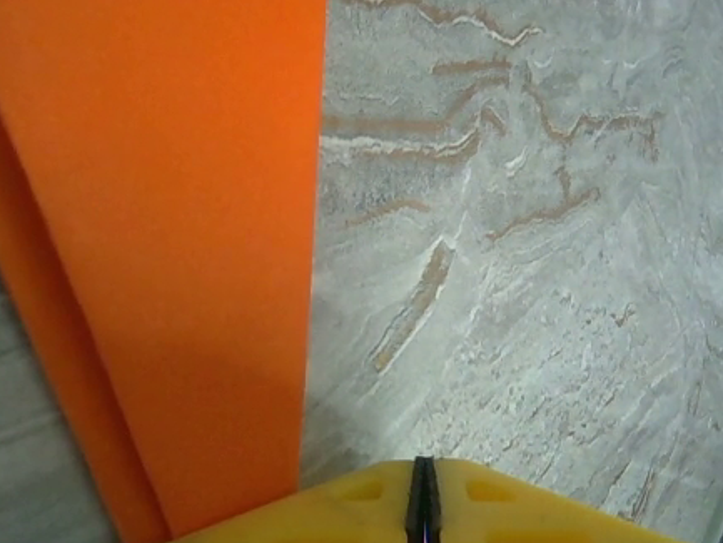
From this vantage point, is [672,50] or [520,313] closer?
[520,313]

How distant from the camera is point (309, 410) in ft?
0.29

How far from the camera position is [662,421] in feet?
0.68

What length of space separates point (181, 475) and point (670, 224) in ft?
0.54

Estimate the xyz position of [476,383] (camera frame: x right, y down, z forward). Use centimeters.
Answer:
(2.1, 2.0, 11.9)

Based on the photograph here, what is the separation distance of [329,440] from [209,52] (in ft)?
0.17

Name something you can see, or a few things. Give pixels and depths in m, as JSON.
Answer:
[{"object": "broad flat panel", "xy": [141, 131], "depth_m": 0.064}]

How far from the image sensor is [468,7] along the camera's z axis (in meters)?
0.10

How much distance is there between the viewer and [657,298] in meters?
0.19

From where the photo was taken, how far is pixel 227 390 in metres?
0.08

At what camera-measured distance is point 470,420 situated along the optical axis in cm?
11.9

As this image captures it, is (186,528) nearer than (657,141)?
Yes

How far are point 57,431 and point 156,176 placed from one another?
2.6cm

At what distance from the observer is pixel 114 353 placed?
0.07 meters

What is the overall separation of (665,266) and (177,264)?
16.3cm

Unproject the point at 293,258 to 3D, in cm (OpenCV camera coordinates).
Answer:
(-0.8, -0.2, 8.0)

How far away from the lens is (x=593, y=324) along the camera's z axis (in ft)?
0.51

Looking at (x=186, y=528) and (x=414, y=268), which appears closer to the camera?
(x=186, y=528)
